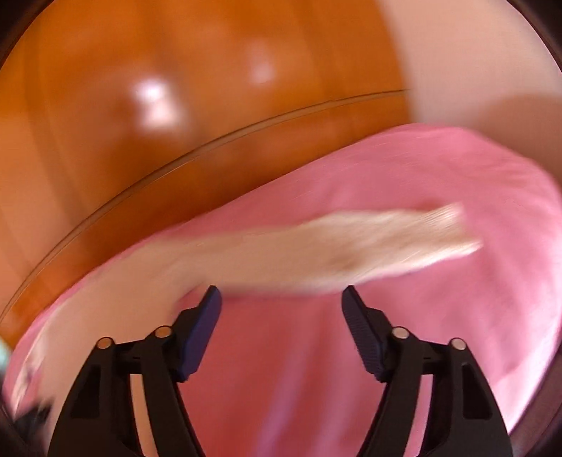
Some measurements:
(1) Which of the wooden wall at (156, 103) and the sleeve at (351, 246) is at the front, depth-wise?
Solution: the sleeve
(2) In this picture, how far from the camera is the pink bedspread at (457, 317)? Roughly is fine. Spell it out.
Solution: thirteen centimetres
(3) Which is nearer in depth, the spot at (229, 399) or the spot at (440, 176)?
Solution: the spot at (229, 399)
(4) How far back from the lens is the spot at (186, 208)? Roughly is fine. Spell it out.
Solution: fifty-three centimetres
